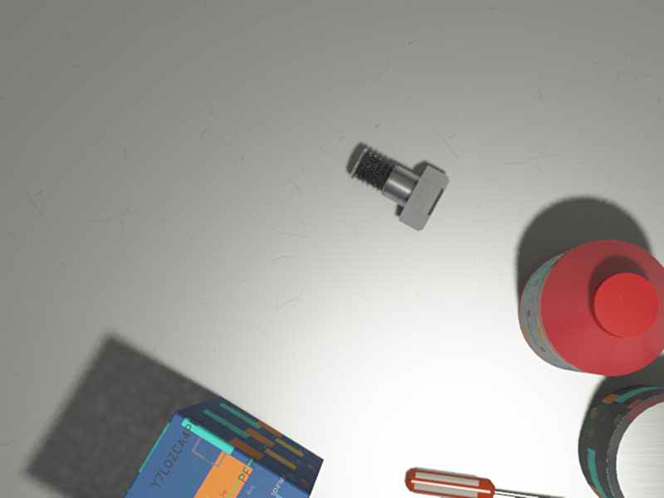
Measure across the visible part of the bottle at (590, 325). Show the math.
True size ≈ 6.6 cm
Edge pixels: (590, 241), (590, 373)
Size in pixels = 373 − 241 = 132 px
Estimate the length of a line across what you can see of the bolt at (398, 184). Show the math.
True size ≈ 5.2 cm
Edge pixels: (357, 162), (436, 205)
Size in pixels = √((436 − 357)² + (205 − 162)²) = 90 px
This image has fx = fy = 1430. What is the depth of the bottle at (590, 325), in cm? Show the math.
Distance from the camera = focal length × true size / size in pixels = 1430 × 6.6 / 132 = 71.5 cm
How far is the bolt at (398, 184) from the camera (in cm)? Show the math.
Distance from the camera = focal length × true size / size in pixels = 1430 × 5.2 / 90 = 82.6 cm
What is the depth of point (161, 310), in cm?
83.4
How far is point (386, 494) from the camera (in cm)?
82.3
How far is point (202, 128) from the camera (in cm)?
84.0
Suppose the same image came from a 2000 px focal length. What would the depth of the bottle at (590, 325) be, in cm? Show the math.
Distance from the camera = focal length × true size / size in pixels = 2000 × 6.6 / 132 = 100.0 cm
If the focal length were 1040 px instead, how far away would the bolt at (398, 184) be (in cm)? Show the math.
Distance from the camera = focal length × true size / size in pixels = 1040 × 5.2 / 90 = 60.1 cm
